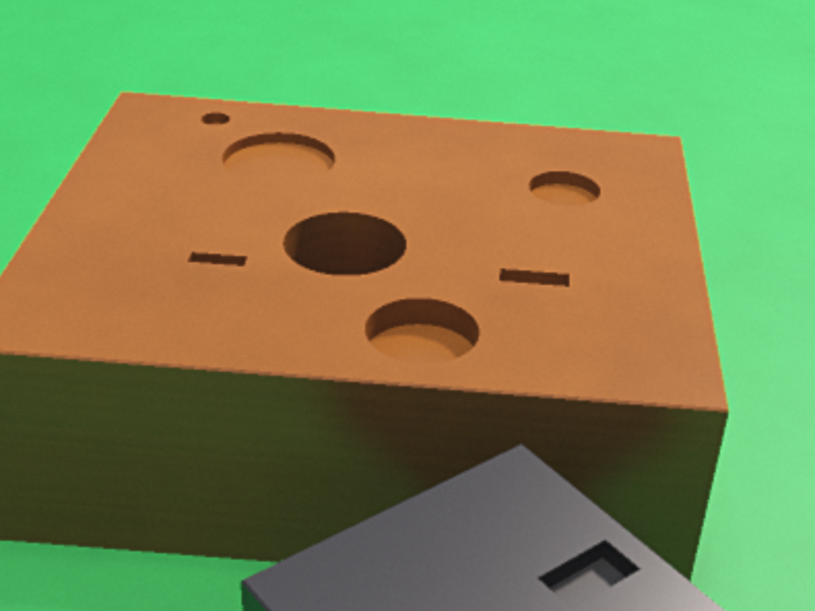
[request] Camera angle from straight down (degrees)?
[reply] approximately 56°
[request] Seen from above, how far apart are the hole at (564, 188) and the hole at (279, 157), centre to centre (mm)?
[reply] approximately 80 mm
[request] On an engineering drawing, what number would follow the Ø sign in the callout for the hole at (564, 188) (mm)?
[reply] approximately 20 mm
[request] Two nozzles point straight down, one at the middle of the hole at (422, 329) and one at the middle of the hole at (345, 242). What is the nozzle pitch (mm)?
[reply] approximately 42 mm
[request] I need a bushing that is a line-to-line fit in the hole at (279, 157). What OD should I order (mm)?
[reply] approximately 31 mm
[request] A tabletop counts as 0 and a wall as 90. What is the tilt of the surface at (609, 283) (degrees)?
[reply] approximately 0°
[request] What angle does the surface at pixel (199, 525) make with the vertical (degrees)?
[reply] approximately 0°
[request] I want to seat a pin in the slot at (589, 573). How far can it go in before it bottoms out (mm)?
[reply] approximately 5 mm
